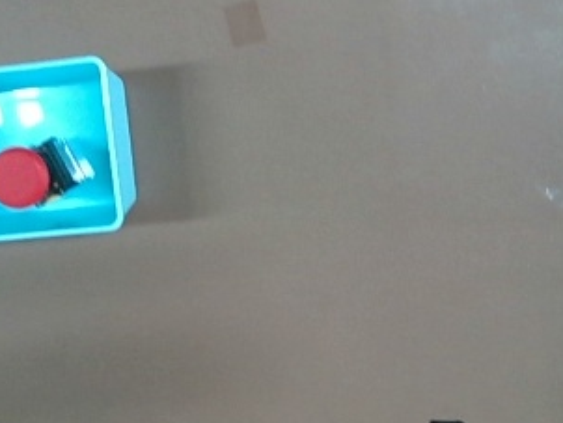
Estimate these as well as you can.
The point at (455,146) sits 50.8 cm from the camera.
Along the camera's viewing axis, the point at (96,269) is 52.8 cm out.
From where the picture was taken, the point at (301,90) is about 50.6 cm away.
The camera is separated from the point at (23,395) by 54.3 cm.
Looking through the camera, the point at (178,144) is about 51.4 cm away.
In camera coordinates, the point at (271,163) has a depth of 51.4 cm.
